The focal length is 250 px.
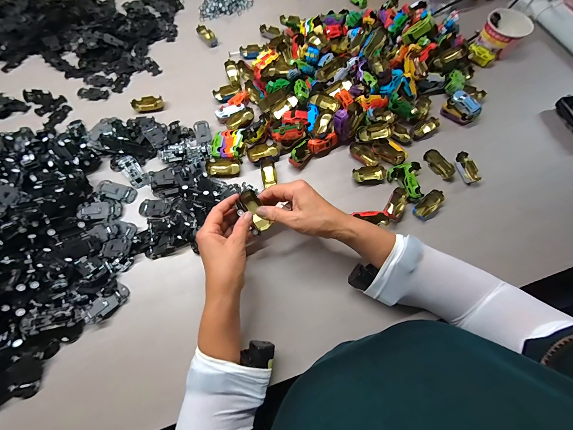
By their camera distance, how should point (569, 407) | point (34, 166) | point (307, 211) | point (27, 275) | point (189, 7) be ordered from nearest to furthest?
point (569, 407), point (307, 211), point (27, 275), point (34, 166), point (189, 7)

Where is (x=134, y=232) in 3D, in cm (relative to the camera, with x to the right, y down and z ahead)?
(-26.1, 3.0, 42.3)

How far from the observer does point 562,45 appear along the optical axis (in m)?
0.582

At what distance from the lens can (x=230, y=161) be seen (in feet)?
1.568

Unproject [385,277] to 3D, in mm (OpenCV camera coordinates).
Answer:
(138, 88, 343)

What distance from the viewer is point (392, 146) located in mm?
488

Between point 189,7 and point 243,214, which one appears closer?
point 243,214

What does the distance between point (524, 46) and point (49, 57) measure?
1136 millimetres

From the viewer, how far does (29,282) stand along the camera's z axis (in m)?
0.365

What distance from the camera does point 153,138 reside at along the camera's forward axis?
0.478 metres

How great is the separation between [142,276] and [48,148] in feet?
0.978

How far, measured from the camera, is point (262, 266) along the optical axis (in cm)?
42.3

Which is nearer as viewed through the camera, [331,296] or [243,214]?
[243,214]

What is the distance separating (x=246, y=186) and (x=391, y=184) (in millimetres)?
280

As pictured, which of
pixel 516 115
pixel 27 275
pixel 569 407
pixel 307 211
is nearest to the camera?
pixel 569 407

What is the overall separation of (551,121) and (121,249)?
88.3cm

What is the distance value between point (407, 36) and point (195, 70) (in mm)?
494

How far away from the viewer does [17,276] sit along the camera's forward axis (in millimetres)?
357

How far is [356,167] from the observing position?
1.597ft

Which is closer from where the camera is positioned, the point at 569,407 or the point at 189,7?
the point at 569,407

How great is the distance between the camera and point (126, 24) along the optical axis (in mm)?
605

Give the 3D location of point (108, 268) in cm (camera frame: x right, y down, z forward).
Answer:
(-29.3, 8.9, 40.3)

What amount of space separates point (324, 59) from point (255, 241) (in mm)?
434
